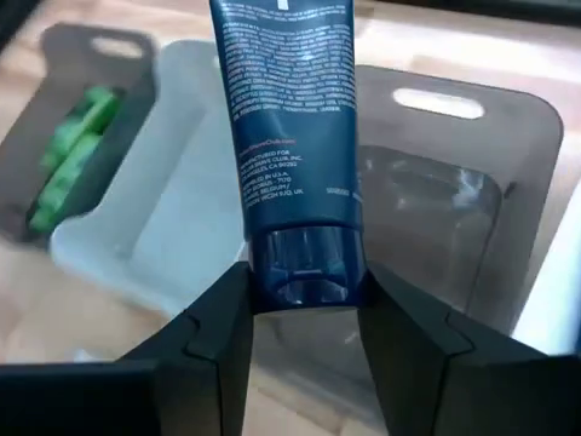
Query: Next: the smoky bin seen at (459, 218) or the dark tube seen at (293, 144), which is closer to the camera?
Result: Checking the smoky bin seen at (459, 218) against the dark tube seen at (293, 144), the one with less depth is the dark tube.
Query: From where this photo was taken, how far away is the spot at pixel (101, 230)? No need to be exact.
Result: Seen from the camera, the spot at pixel (101, 230) lies at a depth of 30 cm.
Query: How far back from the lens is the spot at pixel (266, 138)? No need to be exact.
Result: The spot at pixel (266, 138) has a depth from the camera of 10 cm.
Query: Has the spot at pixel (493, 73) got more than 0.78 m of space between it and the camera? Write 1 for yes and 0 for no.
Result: 0
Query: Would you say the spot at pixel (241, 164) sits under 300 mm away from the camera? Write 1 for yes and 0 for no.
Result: 1
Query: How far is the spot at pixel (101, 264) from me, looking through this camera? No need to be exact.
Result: Seen from the camera, the spot at pixel (101, 264) lies at a depth of 29 cm.
